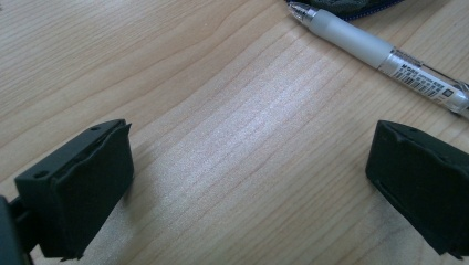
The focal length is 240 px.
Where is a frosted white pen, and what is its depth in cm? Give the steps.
Position in the image: (444, 89)
Edge pixels: (375, 67), (387, 43)
Apparent size = √((387 − 375)² + (67 − 43)²) = 27 px
Actual size ≈ 1.2 cm
Distance = focal length × actual size ÷ apparent size = 240 × 1.2 ÷ 27 = 10.7 cm
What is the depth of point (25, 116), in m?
0.106
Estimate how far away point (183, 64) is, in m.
0.117
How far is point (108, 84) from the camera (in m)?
0.113
